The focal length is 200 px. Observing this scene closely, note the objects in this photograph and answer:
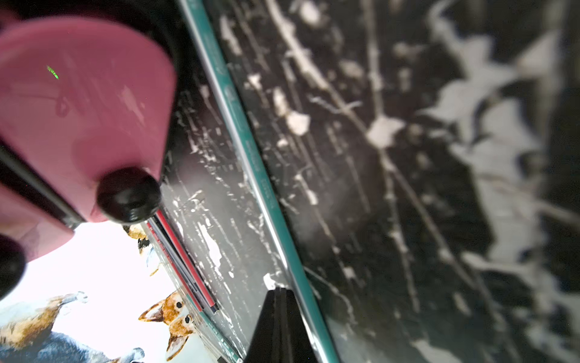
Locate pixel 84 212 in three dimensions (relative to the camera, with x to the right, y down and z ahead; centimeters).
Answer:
(-12.6, 1.7, 13.0)

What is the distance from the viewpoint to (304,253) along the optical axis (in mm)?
81

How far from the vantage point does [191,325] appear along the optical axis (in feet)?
1.98

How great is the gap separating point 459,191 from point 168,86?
3.83 inches

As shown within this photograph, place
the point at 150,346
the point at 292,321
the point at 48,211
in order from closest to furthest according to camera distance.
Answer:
1. the point at 292,321
2. the point at 48,211
3. the point at 150,346

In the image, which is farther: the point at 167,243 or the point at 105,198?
the point at 167,243

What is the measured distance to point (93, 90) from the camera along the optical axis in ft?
0.21

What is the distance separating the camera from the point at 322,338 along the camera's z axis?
0.07 m

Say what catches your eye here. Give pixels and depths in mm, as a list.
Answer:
- green pencil [251,157]: 75 mm

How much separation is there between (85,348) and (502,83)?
0.77 meters

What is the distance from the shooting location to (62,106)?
0.06m

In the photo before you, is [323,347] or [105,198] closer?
[323,347]

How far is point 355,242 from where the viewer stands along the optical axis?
6.1cm

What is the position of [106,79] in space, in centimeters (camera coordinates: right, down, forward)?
(-5.5, -3.1, 6.3)

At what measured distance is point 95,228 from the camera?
0.54 m

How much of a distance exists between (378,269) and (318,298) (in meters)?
0.04

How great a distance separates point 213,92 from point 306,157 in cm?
4.1

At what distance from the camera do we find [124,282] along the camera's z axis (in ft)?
1.79
